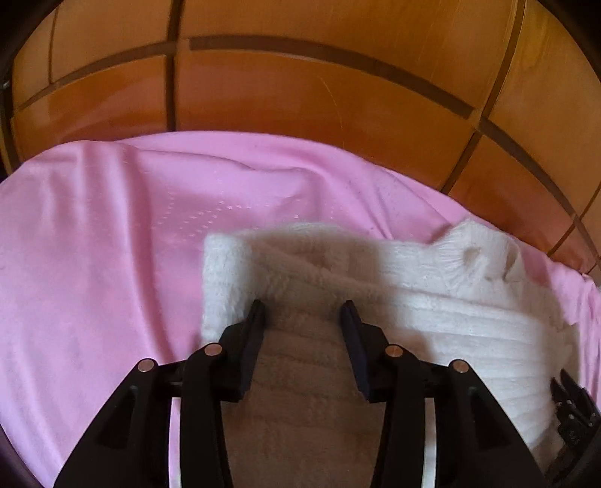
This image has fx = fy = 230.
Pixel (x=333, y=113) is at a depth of 263 millimetres.
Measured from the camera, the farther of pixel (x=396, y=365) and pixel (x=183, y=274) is pixel (x=183, y=274).
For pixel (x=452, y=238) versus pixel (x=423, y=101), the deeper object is pixel (x=423, y=101).
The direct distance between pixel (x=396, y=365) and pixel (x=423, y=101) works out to 307 millimetres.
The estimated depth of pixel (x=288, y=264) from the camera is 126 millimetres.
